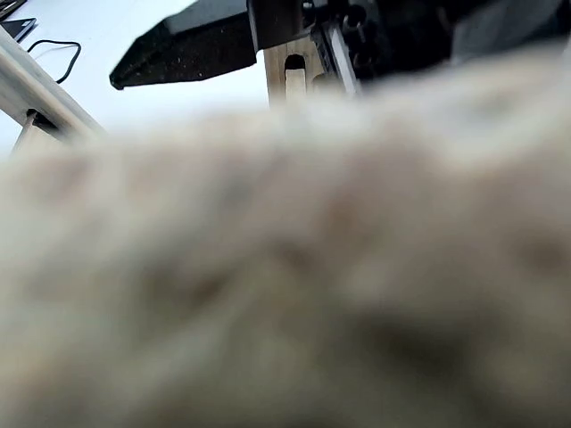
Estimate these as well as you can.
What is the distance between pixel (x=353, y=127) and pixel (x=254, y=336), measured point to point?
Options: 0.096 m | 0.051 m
0.051 m

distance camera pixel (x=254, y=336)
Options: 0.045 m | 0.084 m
0.045 m

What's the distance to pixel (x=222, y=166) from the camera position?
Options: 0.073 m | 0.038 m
0.073 m

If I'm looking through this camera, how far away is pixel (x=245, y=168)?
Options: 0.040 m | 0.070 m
0.070 m

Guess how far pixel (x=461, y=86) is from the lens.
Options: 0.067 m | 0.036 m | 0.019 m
0.067 m

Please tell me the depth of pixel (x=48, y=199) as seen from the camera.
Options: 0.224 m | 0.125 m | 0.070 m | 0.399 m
0.070 m

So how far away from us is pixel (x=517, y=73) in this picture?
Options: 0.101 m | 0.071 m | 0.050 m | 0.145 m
0.071 m

